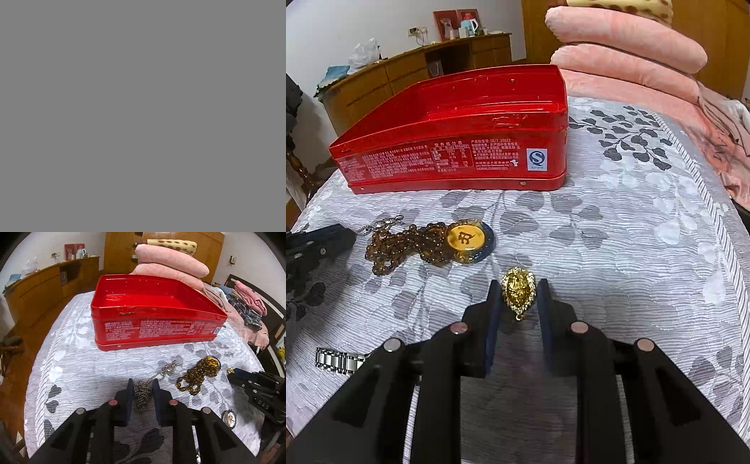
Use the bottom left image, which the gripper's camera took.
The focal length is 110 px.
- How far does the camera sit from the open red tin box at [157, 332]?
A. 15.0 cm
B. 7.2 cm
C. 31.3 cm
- A.
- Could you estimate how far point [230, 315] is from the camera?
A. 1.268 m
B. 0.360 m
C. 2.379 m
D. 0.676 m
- D.
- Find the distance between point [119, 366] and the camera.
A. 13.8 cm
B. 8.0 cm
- A.
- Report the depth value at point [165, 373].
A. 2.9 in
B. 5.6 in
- B.
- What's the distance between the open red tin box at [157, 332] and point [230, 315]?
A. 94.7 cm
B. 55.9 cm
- A.
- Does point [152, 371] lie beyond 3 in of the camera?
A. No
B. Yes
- B.
